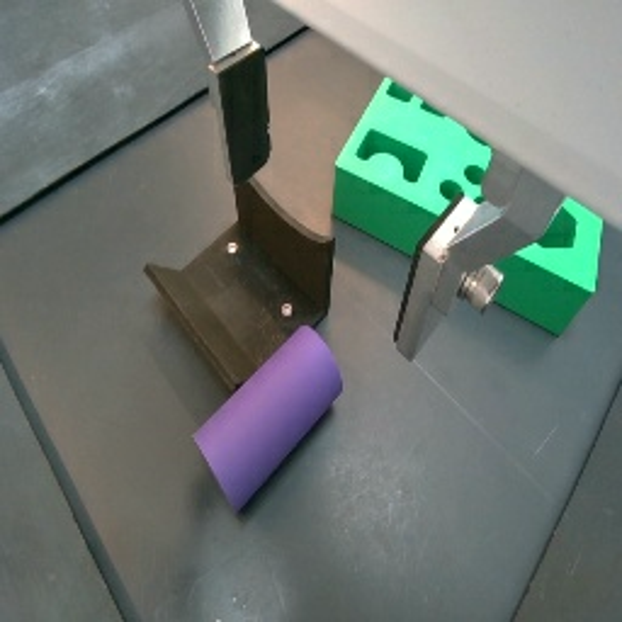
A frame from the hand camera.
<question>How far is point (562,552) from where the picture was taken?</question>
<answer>~24.7 cm</answer>
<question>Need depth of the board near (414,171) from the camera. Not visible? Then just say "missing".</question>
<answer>~38.2 cm</answer>
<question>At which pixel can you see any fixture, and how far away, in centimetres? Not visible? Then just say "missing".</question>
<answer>(244,280), 34.9 cm</answer>
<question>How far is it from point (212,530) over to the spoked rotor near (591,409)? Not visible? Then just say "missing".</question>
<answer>missing</answer>
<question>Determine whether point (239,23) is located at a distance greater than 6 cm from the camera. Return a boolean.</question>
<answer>true</answer>
